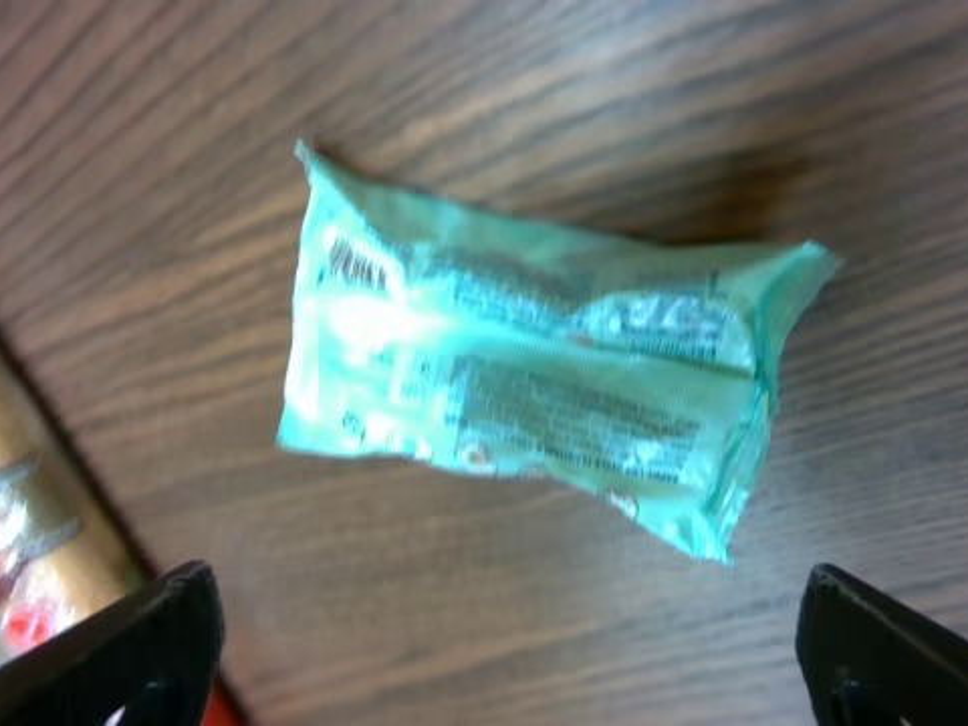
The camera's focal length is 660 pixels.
What's the distance from the claw tips to the mint-green packet at <523, 349>?
About 71 millimetres.
